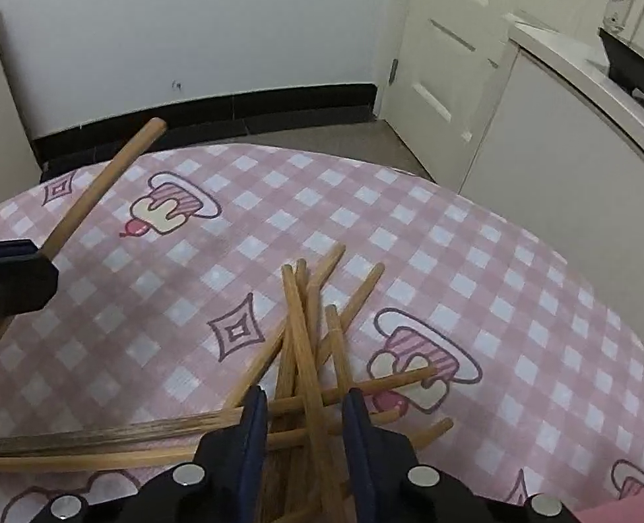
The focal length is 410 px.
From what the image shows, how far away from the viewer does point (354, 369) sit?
0.539 feet

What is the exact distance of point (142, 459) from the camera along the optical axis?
0.391 ft

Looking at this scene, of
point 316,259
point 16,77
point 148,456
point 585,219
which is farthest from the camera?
point 16,77

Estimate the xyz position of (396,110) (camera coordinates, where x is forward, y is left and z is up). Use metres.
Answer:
(1.521, -0.297, 0.599)

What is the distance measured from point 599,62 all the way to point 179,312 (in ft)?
1.647

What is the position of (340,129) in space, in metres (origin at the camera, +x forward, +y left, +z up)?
(1.544, -0.076, 0.518)

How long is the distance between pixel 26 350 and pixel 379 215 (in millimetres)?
195

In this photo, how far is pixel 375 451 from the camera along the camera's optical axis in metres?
0.087

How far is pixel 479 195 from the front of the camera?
49.0 centimetres

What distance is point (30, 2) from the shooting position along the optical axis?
32.97 inches

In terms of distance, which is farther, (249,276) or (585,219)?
(585,219)

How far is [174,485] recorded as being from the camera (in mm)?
69

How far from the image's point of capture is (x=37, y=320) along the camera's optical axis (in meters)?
0.158

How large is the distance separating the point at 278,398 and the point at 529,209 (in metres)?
0.379

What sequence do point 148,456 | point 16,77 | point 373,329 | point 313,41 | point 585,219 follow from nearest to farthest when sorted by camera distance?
1. point 148,456
2. point 373,329
3. point 585,219
4. point 16,77
5. point 313,41

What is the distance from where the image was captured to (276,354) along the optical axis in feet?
0.538

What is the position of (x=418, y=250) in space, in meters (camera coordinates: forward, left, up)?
(0.210, -0.050, 0.006)

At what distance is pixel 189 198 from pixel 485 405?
0.183 metres

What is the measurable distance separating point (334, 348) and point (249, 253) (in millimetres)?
66

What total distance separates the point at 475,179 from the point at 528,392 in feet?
1.245

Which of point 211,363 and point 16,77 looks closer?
point 211,363

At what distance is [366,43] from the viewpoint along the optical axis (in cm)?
142.5
